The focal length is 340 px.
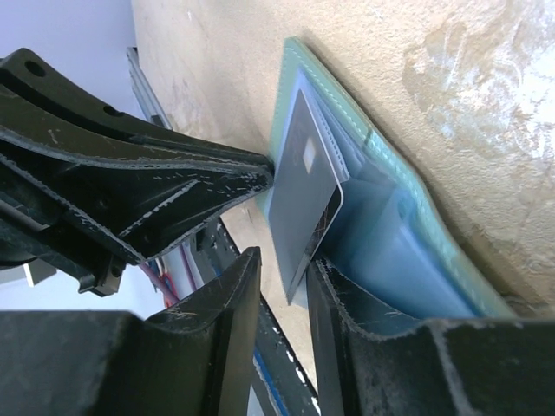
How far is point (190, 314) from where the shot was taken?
0.076 metres

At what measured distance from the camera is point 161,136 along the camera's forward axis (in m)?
0.159

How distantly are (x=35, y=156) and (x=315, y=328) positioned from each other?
4.96 inches

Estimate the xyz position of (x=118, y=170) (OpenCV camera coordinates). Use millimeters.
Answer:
(-74, -19, 151)

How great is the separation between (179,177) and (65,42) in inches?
19.75

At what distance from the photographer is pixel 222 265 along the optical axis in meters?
0.320

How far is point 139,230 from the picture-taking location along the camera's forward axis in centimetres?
17.4

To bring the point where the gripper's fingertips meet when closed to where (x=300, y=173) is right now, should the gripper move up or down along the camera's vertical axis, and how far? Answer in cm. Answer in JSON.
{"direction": "up", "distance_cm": 3.4}

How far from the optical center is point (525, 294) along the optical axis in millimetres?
79

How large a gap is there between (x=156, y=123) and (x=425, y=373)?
1.511ft

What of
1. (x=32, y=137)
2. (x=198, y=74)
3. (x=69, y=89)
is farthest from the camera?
(x=198, y=74)

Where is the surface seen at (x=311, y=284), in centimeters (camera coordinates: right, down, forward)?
(1.0, 2.6, 12.3)

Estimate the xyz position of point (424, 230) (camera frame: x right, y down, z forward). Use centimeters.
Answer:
(3.7, 0.5, 9.0)

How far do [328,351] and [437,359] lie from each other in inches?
1.93

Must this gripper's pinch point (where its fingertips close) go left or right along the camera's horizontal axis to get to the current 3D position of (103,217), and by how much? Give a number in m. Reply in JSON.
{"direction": "left", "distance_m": 0.083}

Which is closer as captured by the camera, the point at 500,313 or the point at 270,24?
the point at 500,313

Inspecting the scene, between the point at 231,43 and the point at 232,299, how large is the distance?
16.3 cm

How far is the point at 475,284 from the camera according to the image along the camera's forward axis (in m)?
0.081

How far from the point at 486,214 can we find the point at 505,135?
0.77 inches

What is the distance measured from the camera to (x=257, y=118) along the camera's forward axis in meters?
0.187

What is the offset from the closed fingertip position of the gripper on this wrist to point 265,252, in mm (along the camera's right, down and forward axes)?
(-11, 8, 76)

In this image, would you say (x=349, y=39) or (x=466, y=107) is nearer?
(x=466, y=107)

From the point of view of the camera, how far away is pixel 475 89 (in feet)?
0.259

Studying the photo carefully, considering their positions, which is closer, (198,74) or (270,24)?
(270,24)

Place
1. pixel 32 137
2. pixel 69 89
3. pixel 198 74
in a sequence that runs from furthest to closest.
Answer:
pixel 198 74
pixel 69 89
pixel 32 137

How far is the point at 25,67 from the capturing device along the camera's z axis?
0.139 meters

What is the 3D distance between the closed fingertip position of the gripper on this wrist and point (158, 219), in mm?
71
